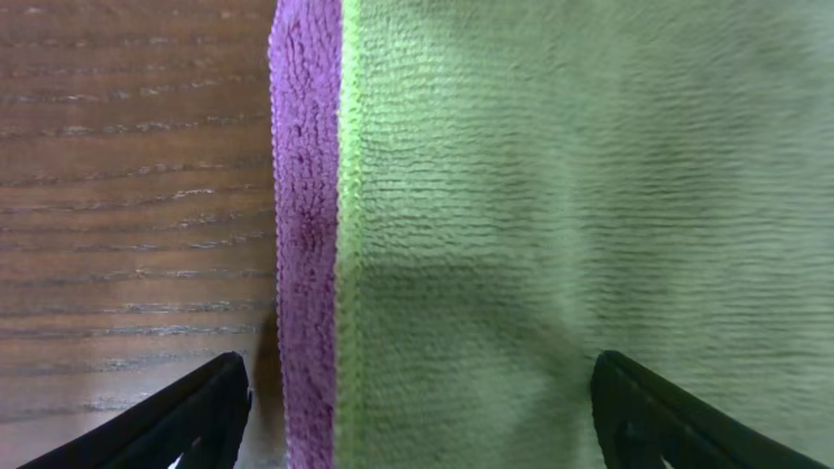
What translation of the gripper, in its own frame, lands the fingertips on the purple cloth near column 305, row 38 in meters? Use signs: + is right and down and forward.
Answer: -0.026, -0.072, +0.041
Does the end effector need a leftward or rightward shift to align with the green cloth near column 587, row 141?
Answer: right
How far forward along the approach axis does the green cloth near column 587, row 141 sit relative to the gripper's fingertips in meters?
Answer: 0.023
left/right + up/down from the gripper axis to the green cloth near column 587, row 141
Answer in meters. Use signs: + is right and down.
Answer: +0.039, -0.050
